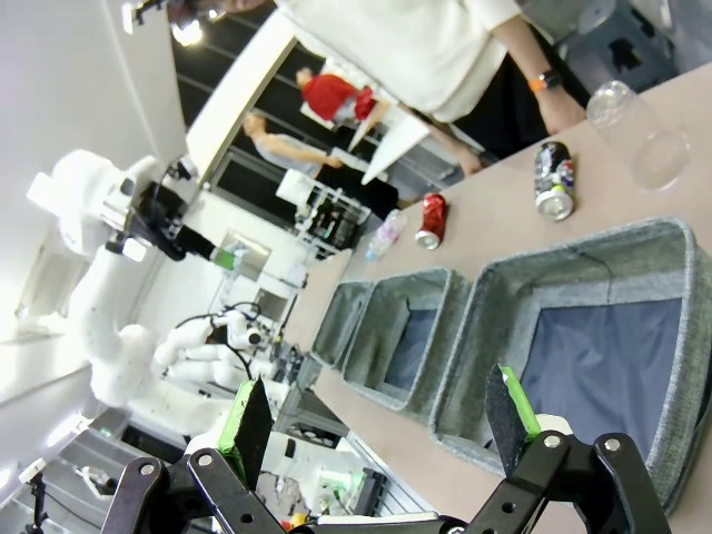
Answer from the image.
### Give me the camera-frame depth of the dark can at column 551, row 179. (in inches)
19.5 inches

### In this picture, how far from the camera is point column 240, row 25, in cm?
479.3 centimeters

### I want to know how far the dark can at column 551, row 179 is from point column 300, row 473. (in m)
0.896 meters

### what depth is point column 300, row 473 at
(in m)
0.973 meters

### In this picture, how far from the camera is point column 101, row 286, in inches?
23.7 inches

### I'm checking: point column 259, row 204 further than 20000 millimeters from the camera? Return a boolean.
False

